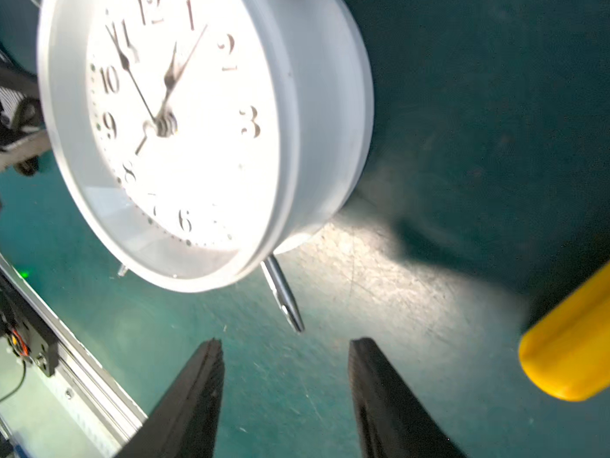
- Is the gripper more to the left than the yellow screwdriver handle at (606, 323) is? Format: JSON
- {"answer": true}
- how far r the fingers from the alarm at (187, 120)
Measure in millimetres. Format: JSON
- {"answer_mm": 78}
